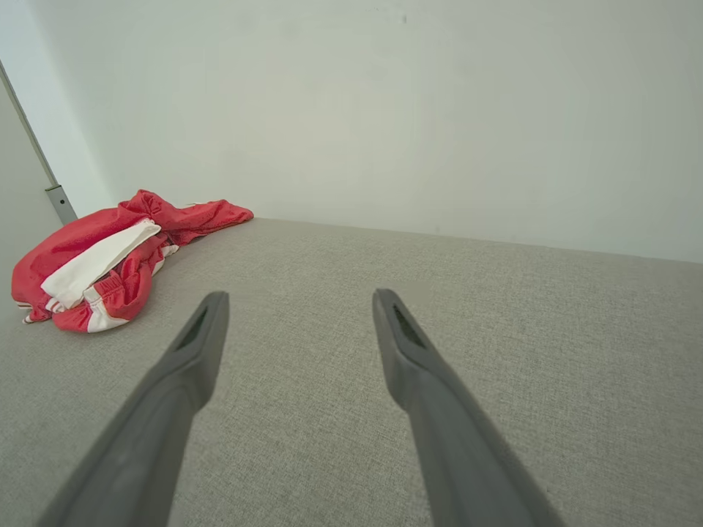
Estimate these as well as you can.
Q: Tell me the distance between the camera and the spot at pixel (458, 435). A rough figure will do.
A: 3 in
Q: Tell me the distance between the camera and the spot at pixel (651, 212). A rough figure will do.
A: 20 in
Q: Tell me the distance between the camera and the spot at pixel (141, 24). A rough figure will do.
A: 29 in
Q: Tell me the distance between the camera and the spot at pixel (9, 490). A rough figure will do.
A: 8 in
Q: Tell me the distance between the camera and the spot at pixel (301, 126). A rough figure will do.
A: 27 in
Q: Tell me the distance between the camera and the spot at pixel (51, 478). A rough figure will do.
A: 8 in
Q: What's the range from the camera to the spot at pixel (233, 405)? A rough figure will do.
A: 9 in
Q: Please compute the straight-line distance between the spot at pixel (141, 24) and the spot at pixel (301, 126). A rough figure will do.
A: 17 in
